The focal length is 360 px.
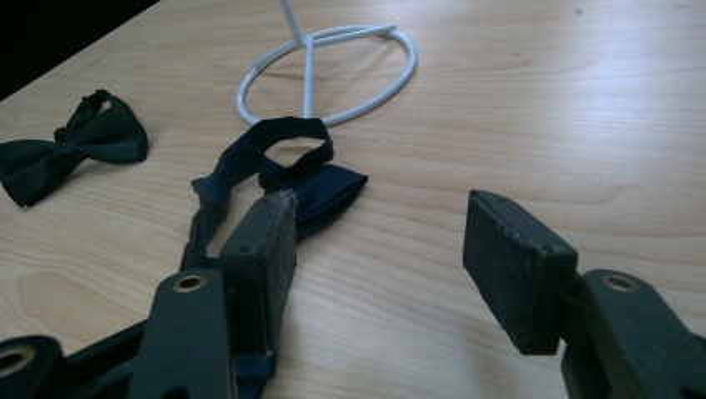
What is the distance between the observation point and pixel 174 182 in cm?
22.8

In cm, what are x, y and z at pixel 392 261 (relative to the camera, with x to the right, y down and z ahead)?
(1.7, 2.6, 15.2)

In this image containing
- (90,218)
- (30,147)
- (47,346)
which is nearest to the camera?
(47,346)

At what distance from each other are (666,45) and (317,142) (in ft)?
0.67

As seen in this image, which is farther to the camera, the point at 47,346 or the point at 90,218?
the point at 90,218

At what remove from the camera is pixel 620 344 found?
53mm

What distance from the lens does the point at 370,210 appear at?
173 mm

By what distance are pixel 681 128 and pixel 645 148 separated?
2.0 cm

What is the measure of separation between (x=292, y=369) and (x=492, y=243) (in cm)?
8.9

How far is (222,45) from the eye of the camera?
1.192 ft

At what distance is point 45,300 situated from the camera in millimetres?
186

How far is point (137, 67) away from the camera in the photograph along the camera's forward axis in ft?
1.27

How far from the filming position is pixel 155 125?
284mm

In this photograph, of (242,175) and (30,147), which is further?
(30,147)

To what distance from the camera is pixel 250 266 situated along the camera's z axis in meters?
0.07

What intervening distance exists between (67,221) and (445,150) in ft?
0.77

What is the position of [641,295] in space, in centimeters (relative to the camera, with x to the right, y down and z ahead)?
(5.0, 1.7, 6.2)

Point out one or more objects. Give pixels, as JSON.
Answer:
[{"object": "bow tie", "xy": [312, 178]}]
